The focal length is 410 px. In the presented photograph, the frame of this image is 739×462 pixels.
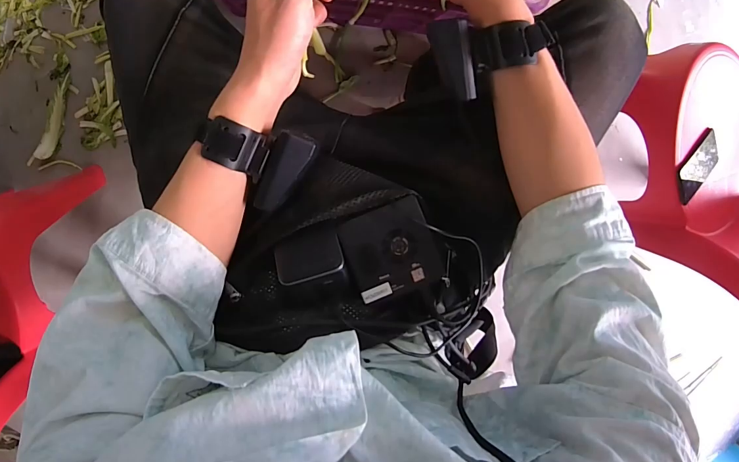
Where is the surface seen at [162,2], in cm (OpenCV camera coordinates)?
(-21.3, -23.9, 33.5)

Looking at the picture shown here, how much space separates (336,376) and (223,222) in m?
0.171

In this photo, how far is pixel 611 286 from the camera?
0.276 meters

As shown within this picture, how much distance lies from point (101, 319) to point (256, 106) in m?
0.214

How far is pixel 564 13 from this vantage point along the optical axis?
35.1 centimetres

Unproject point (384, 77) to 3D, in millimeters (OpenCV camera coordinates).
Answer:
(40, -353, 889)

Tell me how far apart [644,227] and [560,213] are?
0.494m

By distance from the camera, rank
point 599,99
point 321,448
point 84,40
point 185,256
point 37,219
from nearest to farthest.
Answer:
point 321,448, point 185,256, point 599,99, point 37,219, point 84,40

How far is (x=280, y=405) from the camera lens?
20.4 cm

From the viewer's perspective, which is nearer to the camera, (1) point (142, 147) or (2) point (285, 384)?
(2) point (285, 384)

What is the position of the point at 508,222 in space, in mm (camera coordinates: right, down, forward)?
(132, -6, 368)

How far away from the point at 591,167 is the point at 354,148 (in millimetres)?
220

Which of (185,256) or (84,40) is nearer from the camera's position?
(185,256)

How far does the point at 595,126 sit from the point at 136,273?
44.4 cm

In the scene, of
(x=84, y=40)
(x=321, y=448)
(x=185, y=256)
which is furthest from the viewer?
(x=84, y=40)

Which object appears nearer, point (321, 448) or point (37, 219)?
point (321, 448)

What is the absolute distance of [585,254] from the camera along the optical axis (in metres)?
0.282

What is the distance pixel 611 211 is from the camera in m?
0.302

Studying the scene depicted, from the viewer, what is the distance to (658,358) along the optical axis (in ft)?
0.762

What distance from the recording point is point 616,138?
0.979m

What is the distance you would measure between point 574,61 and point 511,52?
0.111 meters

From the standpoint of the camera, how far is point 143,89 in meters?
0.351

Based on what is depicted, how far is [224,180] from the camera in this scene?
12.28 inches
